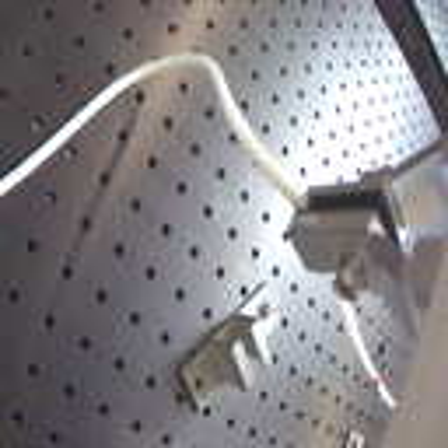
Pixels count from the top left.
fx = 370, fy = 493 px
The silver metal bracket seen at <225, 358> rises 2.9 cm from the table.
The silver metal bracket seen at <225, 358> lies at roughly 25.1 cm from the camera.
